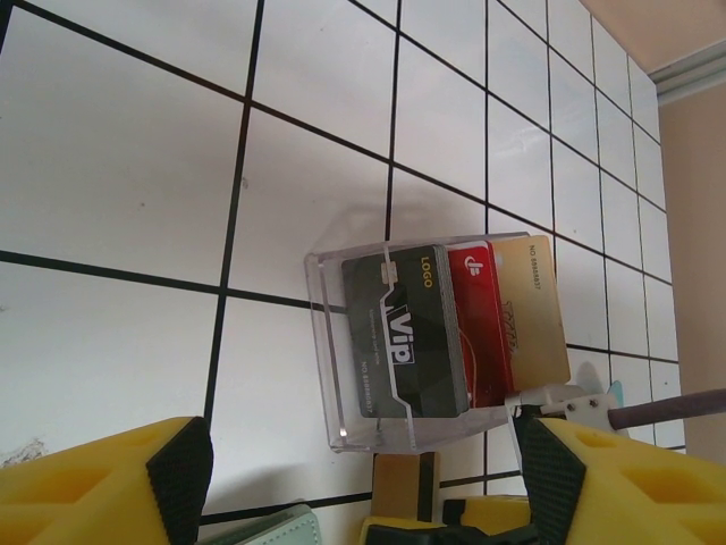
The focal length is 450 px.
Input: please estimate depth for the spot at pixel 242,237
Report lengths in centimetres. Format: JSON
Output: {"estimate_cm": 22.1}
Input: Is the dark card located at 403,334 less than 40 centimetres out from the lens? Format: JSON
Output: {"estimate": true}
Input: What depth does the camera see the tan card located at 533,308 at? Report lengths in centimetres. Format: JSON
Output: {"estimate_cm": 25.1}
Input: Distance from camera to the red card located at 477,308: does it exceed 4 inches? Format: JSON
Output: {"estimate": true}
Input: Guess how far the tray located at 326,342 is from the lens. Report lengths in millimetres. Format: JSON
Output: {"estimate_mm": 243}
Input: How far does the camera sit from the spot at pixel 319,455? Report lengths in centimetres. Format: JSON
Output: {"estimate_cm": 23.2}
